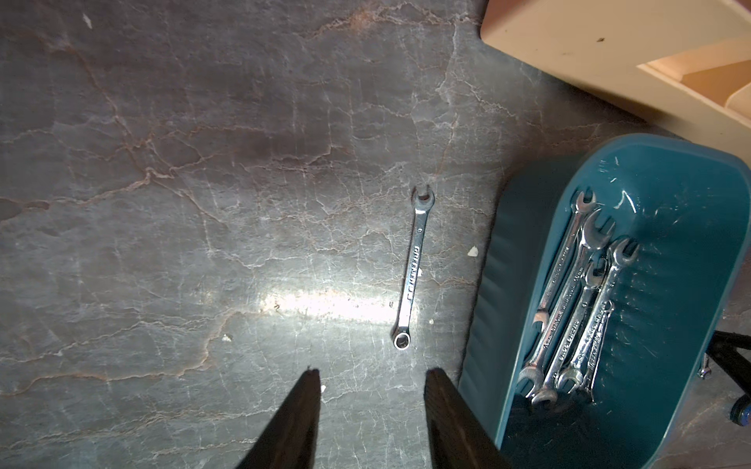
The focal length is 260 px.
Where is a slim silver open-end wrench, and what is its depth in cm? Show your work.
Location: (423, 202)
Edge pixels: (400, 349), (424, 194)
Apparent size = sqrt((424 - 400)^2 + (349 - 194)^2) = 157 px
Physical size ≈ 11.7 cm
Distance = focal length * physical size / apparent size = 260 * 11.7 / 157 = 19.4 cm
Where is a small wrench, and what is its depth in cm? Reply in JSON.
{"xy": [583, 207], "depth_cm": 22.0}
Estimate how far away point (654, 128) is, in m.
0.224
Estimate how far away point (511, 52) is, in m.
0.176
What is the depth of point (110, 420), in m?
0.179
